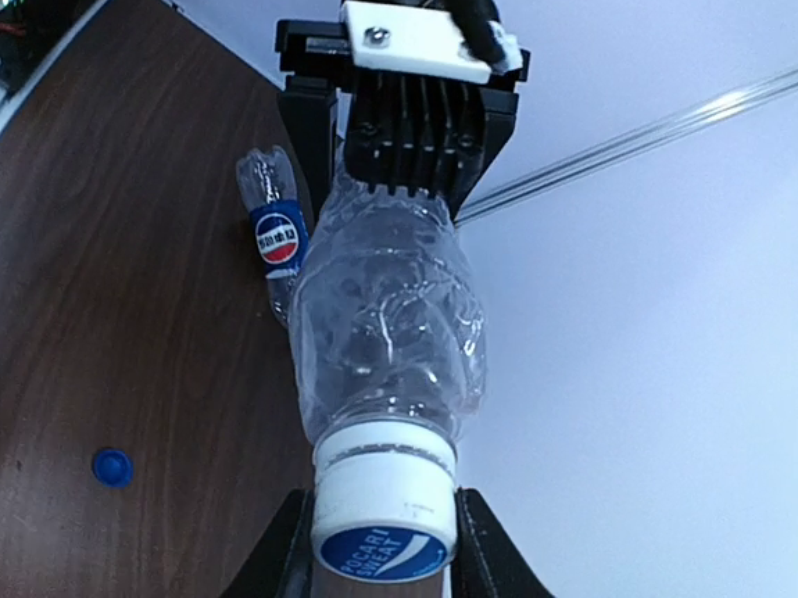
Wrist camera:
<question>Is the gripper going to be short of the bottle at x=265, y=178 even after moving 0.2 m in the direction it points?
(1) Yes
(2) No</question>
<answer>(1)</answer>
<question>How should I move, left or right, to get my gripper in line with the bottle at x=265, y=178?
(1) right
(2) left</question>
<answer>(2)</answer>
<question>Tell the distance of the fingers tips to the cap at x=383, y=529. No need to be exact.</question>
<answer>0.02 m</answer>
